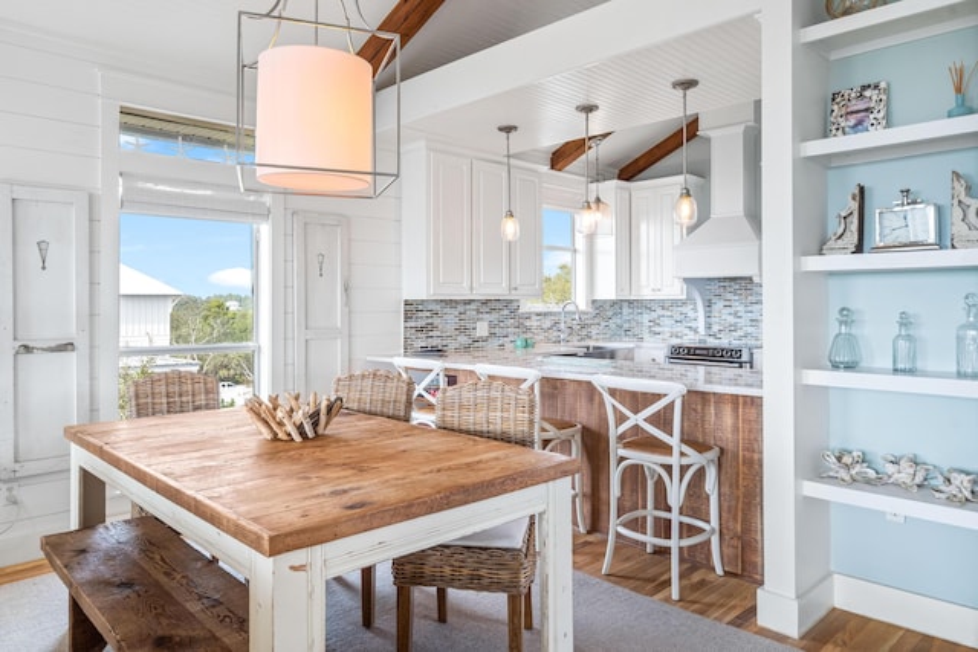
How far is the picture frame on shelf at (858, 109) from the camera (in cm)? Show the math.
Edges: (829, 109), (888, 109)
Physical size: about 23.1 cm
Size in pixels = 888 - 829 = 59 px
Focal length: about 660 px
Depth = focal length * physical size / size in pixels = 660 * 23.1 / 59 = 258.4 cm
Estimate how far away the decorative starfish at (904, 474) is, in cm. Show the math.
Edges: (884, 469), (932, 469)
Physical size: about 18.2 cm
Size in pixels = 932 - 884 = 48 px
Depth = focal length * physical size / size in pixels = 660 * 18.2 / 48 = 250.2 cm
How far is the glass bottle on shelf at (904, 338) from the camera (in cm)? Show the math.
Edges: (904, 311), (904, 373)
Physical size: about 23.5 cm
Size in pixels = 373 - 311 = 62 px
Depth = focal length * physical size / size in pixels = 660 * 23.5 / 62 = 250.2 cm
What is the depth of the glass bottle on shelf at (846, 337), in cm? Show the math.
Edges: (844, 306), (844, 369)
Physical size: about 25.1 cm
Size in pixels = 369 - 306 = 63 px
Depth = focal length * physical size / size in pixels = 660 * 25.1 / 63 = 263.0 cm
